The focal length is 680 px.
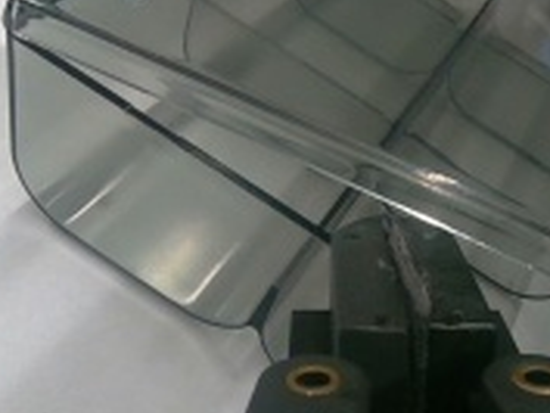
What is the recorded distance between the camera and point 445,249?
0.331ft

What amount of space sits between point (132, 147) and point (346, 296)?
0.10 metres

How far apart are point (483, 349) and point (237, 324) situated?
0.250ft

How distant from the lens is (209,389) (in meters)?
0.14

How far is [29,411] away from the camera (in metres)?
0.12

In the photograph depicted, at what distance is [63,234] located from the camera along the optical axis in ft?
0.49

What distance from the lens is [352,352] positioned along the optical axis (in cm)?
8.0

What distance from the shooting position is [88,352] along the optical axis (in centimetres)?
13.4

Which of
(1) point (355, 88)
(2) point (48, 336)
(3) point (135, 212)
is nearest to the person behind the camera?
(2) point (48, 336)

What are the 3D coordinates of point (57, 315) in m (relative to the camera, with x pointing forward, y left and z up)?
(0.137, 0.044, -0.022)

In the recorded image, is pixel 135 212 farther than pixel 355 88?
No

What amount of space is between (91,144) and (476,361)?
11.5 cm

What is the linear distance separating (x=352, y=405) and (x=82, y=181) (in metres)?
0.11

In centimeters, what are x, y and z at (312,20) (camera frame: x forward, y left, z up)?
(22.4, -1.2, 6.0)

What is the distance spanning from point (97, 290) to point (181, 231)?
25 millimetres

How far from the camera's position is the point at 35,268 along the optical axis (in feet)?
0.47

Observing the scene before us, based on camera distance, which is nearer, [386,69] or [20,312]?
[20,312]

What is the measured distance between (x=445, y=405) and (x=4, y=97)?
13.5cm

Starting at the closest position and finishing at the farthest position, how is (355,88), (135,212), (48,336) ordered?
1. (48,336)
2. (135,212)
3. (355,88)

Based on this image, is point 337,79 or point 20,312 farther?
point 337,79

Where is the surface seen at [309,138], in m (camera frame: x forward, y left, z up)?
(0.100, -0.005, 0.010)

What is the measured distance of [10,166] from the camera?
0.16 m

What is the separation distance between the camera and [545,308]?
17.6cm
